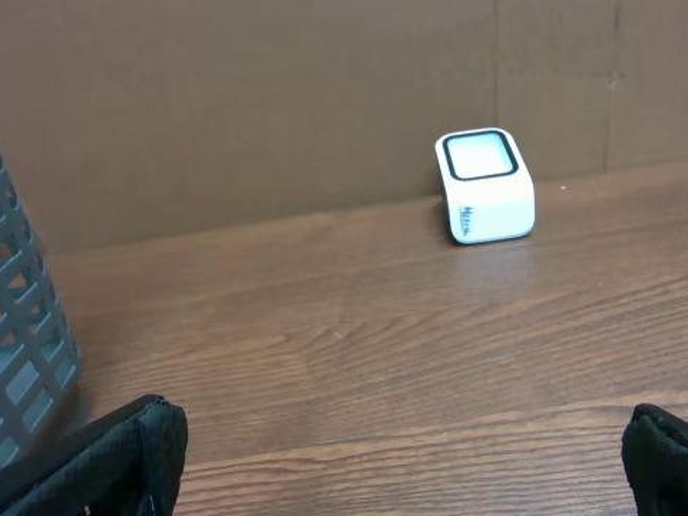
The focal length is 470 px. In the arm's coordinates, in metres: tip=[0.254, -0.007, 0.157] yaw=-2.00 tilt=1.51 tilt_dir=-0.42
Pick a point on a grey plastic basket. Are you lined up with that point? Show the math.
Grey plastic basket: pixel (7, 346)
Going straight down, the gripper lands: below the image
Offset right in the image: about -0.235 m
Offset up in the image: about 0.136 m
Image right, in the arm's axes = (cos(yaw), sin(yaw)) = (cos(-2.00), sin(-2.00)) = (-0.416, -0.909)
Image up, in the arm's axes = (-sin(yaw), cos(yaw)) = (0.909, -0.416)
Move = offset right * image right + offset up * image up = -0.235 * (-0.416, -0.909) + 0.136 * (0.909, -0.416) = (0.221, 0.157) m
Goal = tip + move = (0.254, -0.007) + (0.221, 0.157) = (0.475, 0.150) m
Length of the move = sqrt(0.221^2 + 0.157^2) = 0.271 m
Lined up (within 0.02 m)? 0.271 >= 0.02, so no
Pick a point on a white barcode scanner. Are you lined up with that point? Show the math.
White barcode scanner: pixel (489, 191)
Going straight down, the gripper lands: below the image
Offset right in the image: about 0.075 m
Offset up in the image: about 0.376 m
Image right, in the arm's axes = (cos(yaw), sin(yaw)) = (cos(-2.00), sin(-2.00)) = (-0.416, -0.909)
Image up, in the arm's axes = (-sin(yaw), cos(yaw)) = (0.909, -0.416)
Move = offset right * image right + offset up * image up = 0.075 * (-0.416, -0.909) + 0.376 * (0.909, -0.416) = (0.311, -0.225) m
Goal = tip + move = (0.254, -0.007) + (0.311, -0.225) = (0.565, -0.232) m
Length of the move = sqrt(0.311^2 + (-0.225)^2) = 0.384 m
Lined up (within 0.02 m)? 0.384 >= 0.02, so no
